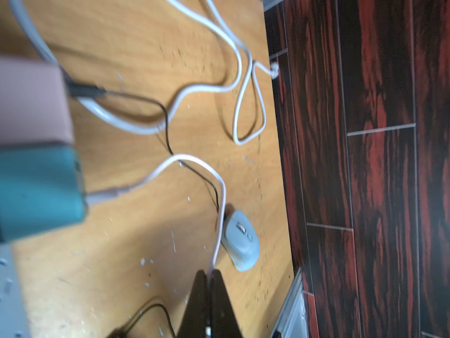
measured fingertip distance to the teal charger at pixel (x=17, y=189) ... 96 millimetres
